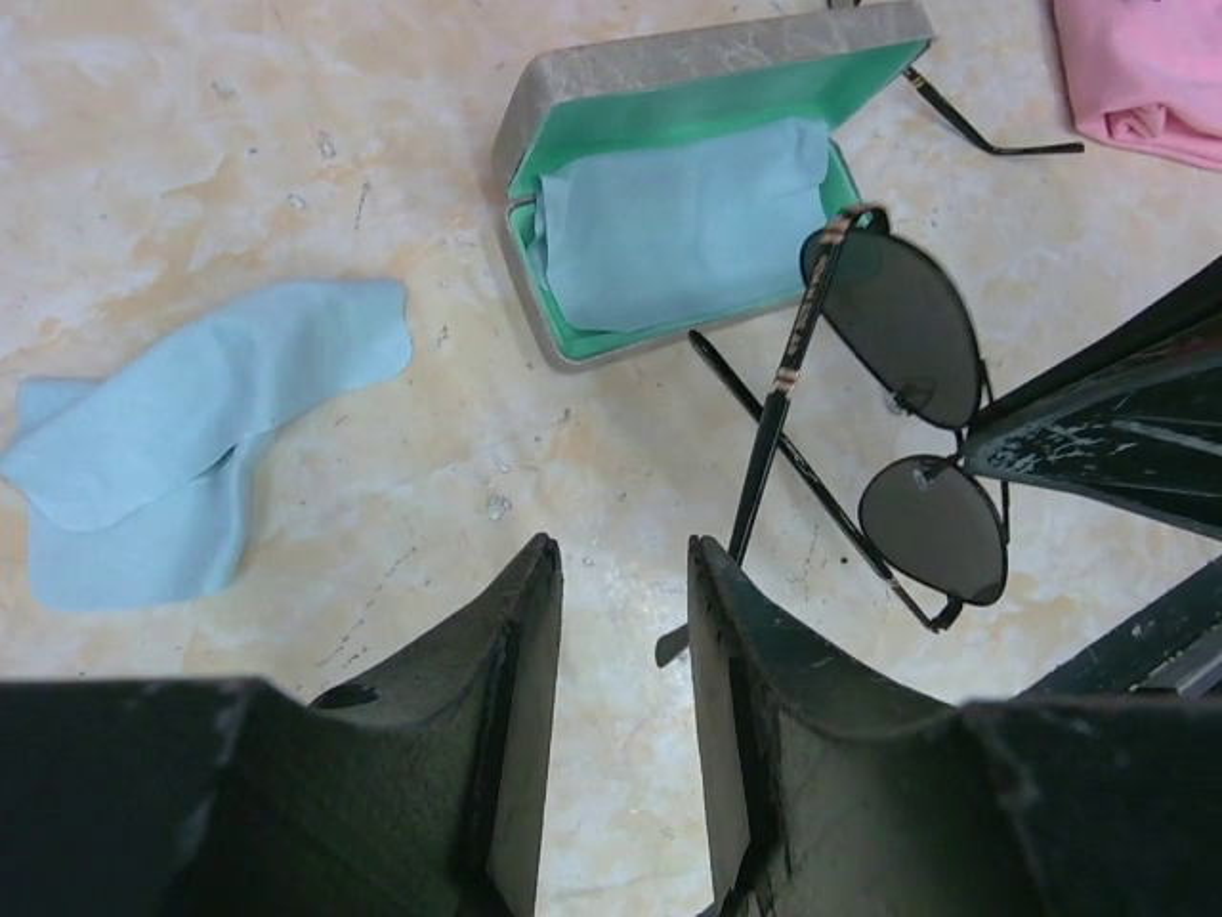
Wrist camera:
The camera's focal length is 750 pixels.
Quick check: width of the light blue cloth seen at (684,234)? Give it in mm.
=> 67
Of the case lid and the light blue cloth seen at (684,234), which lies nearer to the camera?
=> case lid
Could you tell me how far apart the case lid seen at (659,90) and the light blue cloth seen at (684,234) really are? Give it in mm.
=> 82
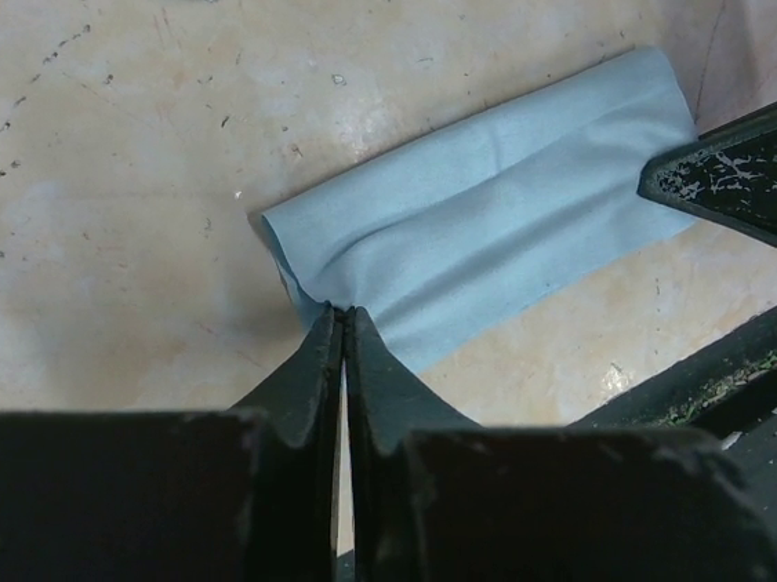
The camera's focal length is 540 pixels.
Quick check: width of the thin light blue wiping cloth? Give it in mm.
=> 62
